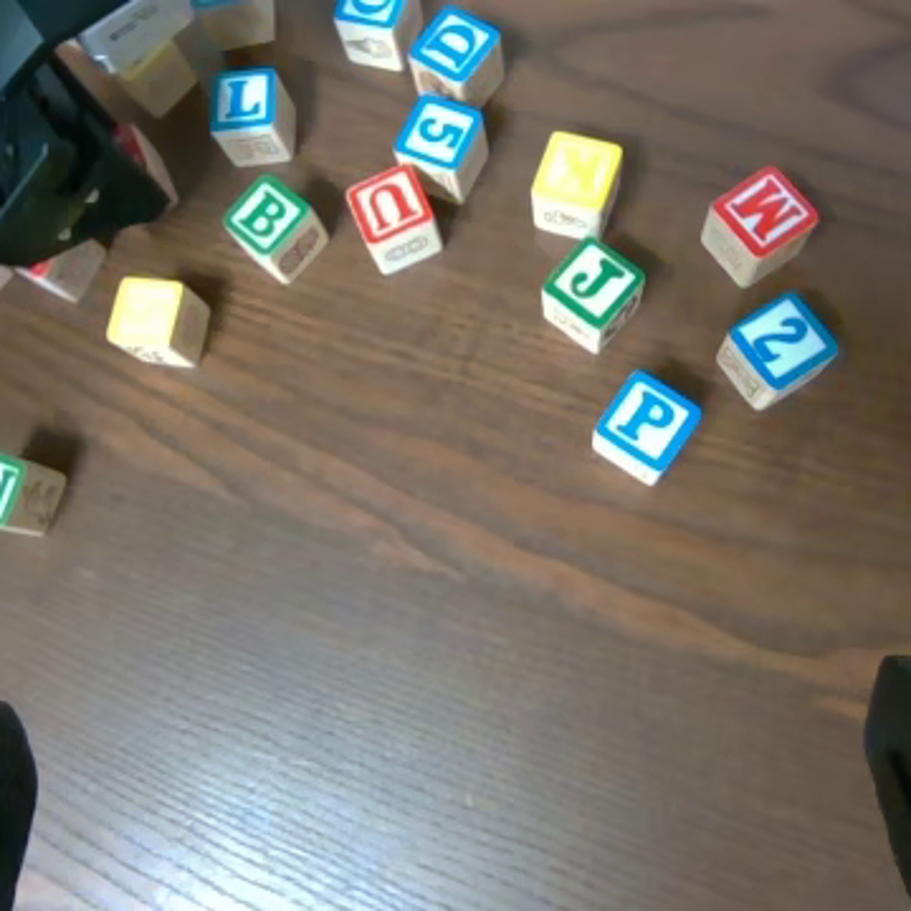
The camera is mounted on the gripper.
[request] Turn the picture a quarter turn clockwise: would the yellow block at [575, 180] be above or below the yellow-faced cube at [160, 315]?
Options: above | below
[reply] below
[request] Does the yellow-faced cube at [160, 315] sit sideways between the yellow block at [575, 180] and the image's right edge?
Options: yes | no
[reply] no
